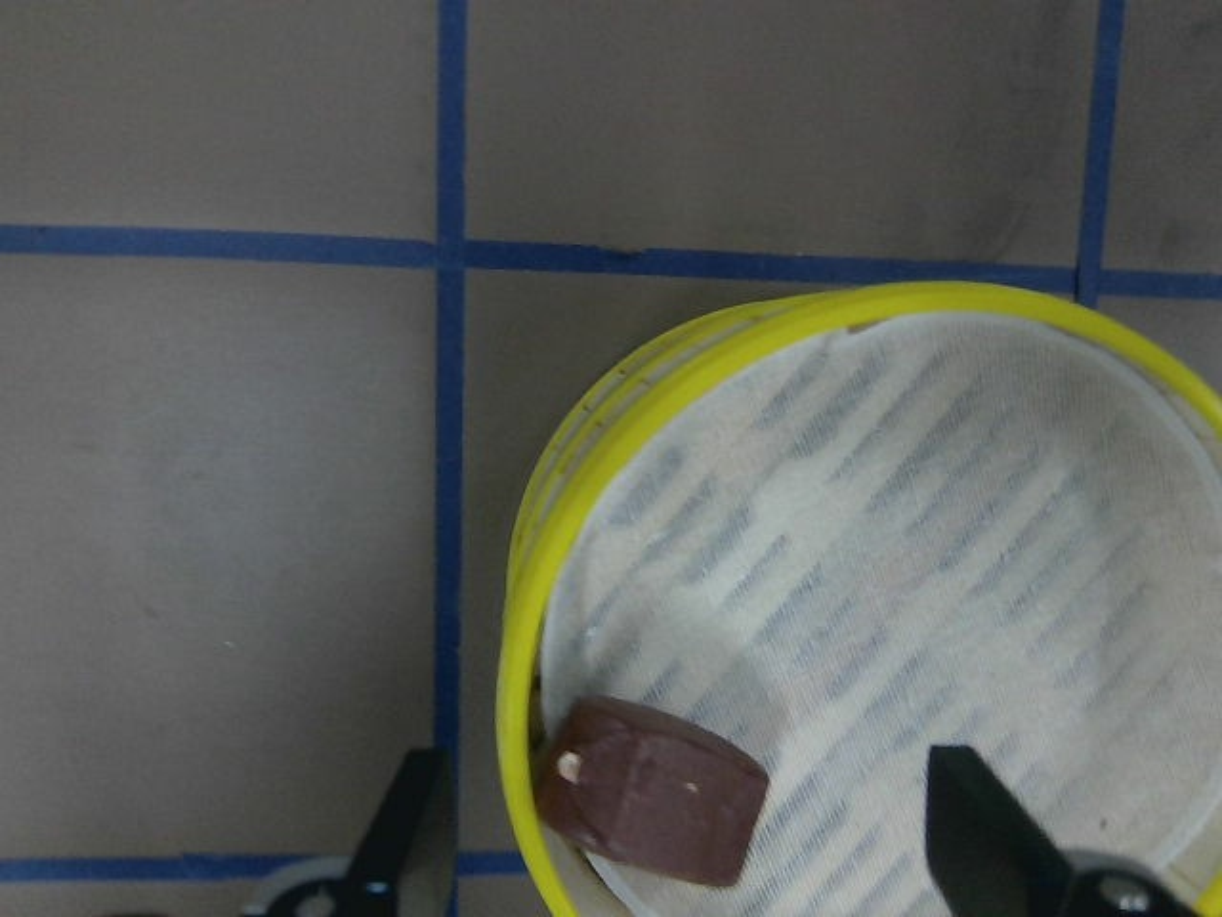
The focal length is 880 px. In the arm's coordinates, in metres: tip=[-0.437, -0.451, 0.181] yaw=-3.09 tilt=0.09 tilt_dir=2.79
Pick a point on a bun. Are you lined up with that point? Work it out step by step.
Bun: pixel (648, 788)
Where the gripper would land: (631, 612)
Offset right in the picture ≈ 0.000 m
Offset up in the picture ≈ -0.033 m
Picture right, in the arm's axes = (cos(yaw), sin(yaw)) = (cos(-3.09), sin(-3.09)) = (-0.999, -0.052)
Picture up, in the arm's axes = (-sin(yaw), cos(yaw)) = (0.052, -0.999)
Move = offset right · picture right + offset up · picture up = 0.000 · (-0.999, -0.052) + (-0.033) · (0.052, -0.999) = (-0.002, 0.033) m
Goal = tip + move = (-0.437, -0.451) + (-0.002, 0.033) = (-0.439, -0.418) m
Distance to move = √((-0.002)² + 0.033²) = 0.033 m
Lined up (within 0.02 m)? 0.033 ≥ 0.02, so no
